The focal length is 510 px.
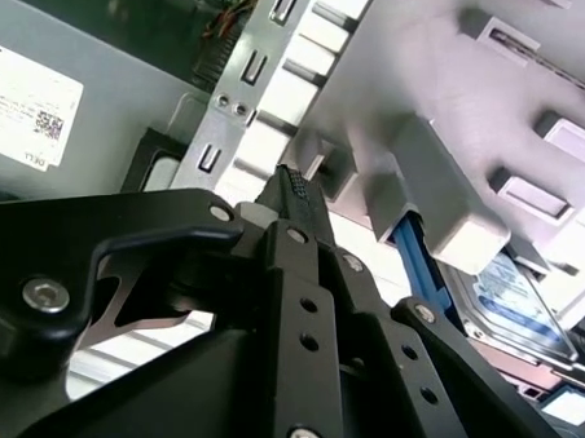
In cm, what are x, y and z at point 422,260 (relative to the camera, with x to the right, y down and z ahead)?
(7.8, 2.5, 31.6)

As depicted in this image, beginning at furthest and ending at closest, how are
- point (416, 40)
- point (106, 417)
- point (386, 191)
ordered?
point (386, 191), point (416, 40), point (106, 417)

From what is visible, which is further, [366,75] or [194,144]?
[366,75]

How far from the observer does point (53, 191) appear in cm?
20.9

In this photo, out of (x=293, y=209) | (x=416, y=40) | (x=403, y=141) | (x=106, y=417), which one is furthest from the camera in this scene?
(x=403, y=141)

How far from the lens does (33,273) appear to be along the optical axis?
7.3 cm

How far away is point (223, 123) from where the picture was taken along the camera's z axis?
18.3 cm

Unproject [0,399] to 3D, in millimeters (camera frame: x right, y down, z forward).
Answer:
(-39, 24, 65)

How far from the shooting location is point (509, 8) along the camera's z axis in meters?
0.322

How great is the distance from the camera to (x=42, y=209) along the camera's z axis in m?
0.086

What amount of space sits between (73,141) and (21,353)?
15.0 centimetres

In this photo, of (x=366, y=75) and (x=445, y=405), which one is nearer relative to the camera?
(x=445, y=405)

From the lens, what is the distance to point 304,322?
88 mm

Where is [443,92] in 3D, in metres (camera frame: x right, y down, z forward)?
(0.099, -0.084, 0.349)

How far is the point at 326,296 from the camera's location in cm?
10.0

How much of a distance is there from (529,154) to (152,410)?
0.364 m

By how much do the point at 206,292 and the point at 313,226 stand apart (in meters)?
0.040

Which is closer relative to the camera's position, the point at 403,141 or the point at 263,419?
the point at 263,419

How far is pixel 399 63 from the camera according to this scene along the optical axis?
0.339m

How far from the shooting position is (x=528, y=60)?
0.339 m

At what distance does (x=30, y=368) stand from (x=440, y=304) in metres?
0.241

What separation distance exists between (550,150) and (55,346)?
1.233 ft
